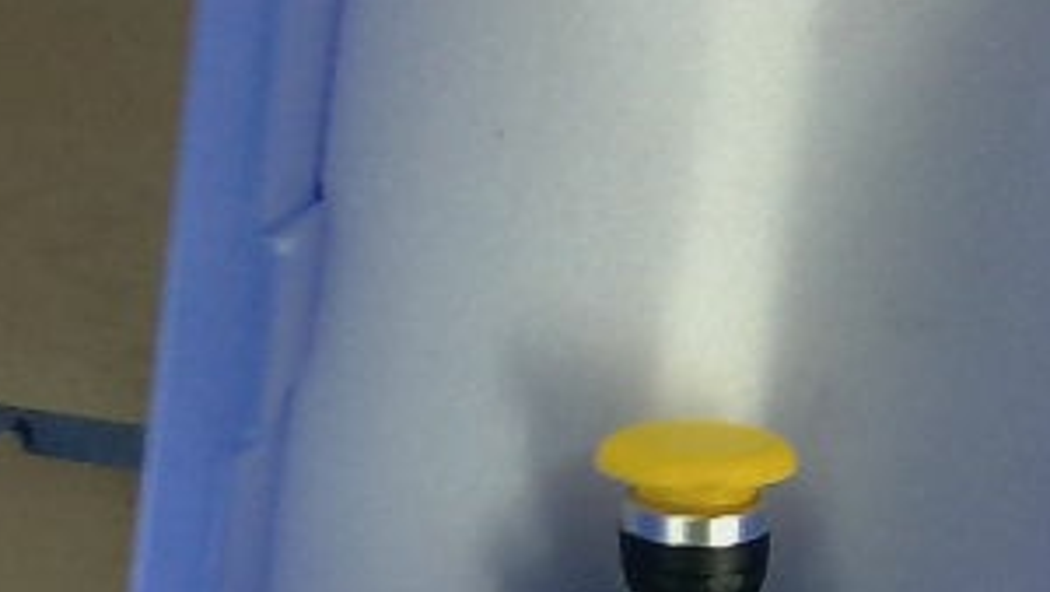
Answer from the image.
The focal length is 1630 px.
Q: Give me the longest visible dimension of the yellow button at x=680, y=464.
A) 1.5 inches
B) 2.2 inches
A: A)
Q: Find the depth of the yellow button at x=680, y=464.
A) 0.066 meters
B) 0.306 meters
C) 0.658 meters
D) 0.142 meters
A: B)
